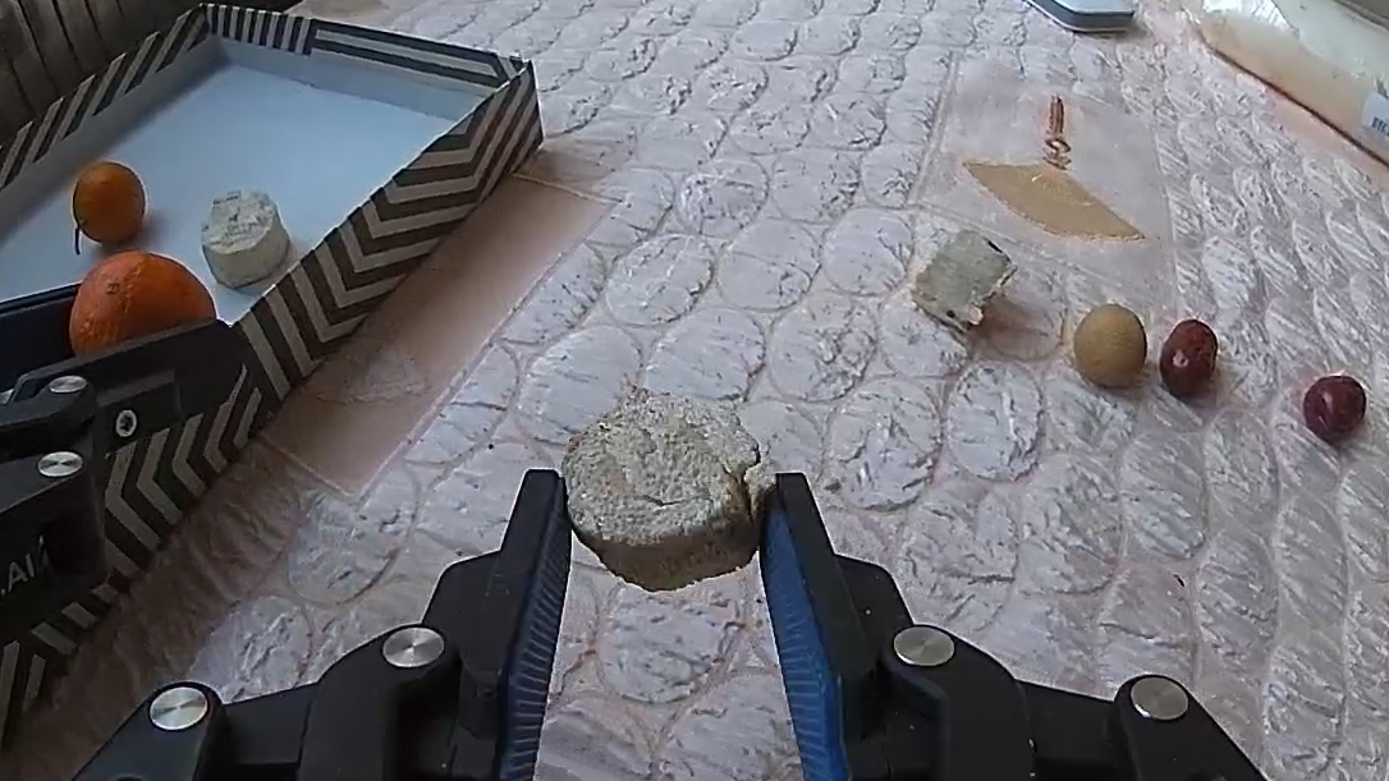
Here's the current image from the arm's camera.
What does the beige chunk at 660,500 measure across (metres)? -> Close to 0.027 m.
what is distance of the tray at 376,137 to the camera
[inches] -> Maybe 12.0 in.
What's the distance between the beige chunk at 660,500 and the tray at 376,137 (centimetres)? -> Roughly 24.3 cm in a straight line.
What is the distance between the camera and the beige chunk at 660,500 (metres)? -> 0.113 m or so.
